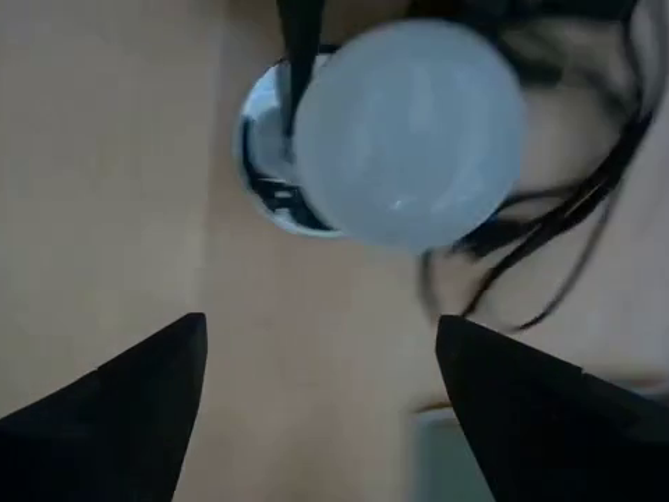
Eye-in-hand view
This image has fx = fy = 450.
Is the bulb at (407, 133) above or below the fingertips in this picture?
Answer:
Above.
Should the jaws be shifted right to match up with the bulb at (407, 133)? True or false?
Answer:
True.
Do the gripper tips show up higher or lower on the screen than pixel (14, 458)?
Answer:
Higher.
